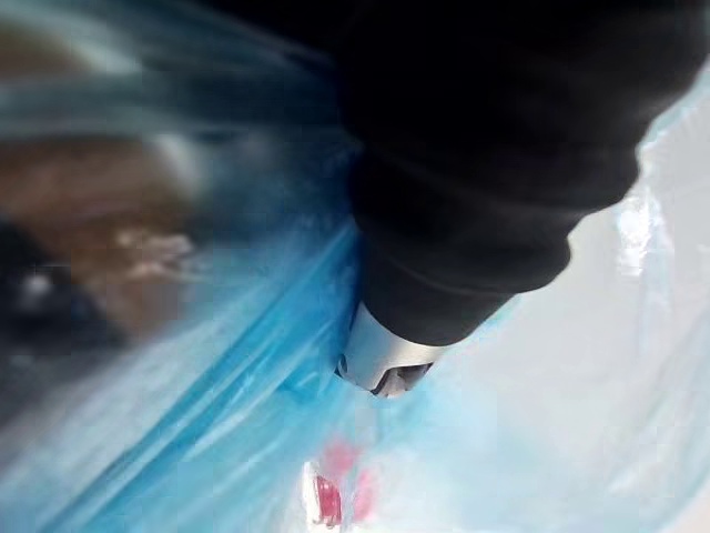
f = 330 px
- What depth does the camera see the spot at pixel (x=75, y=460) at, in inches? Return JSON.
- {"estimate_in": 3.2}
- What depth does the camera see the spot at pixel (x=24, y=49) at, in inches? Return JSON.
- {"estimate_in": 2.4}
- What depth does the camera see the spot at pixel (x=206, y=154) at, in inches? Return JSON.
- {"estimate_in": 3.0}
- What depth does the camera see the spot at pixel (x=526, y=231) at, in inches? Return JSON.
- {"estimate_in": 2.9}
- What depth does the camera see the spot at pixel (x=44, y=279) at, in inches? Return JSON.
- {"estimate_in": 2.7}
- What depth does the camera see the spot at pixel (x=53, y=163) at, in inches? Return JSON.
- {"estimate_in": 2.6}
